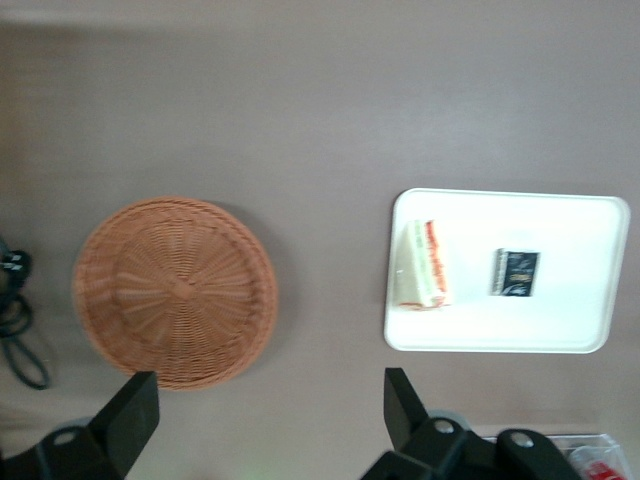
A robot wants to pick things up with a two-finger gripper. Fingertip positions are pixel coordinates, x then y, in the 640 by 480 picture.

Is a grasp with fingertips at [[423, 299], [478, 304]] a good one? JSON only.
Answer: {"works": false, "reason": "finger_hits_object"}

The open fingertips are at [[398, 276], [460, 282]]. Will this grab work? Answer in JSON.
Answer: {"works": true}

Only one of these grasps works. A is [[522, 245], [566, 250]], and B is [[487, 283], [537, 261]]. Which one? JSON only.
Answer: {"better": "B", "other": "finger_hits_object"}

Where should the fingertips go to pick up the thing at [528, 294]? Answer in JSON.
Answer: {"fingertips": [[488, 273], [535, 247]]}

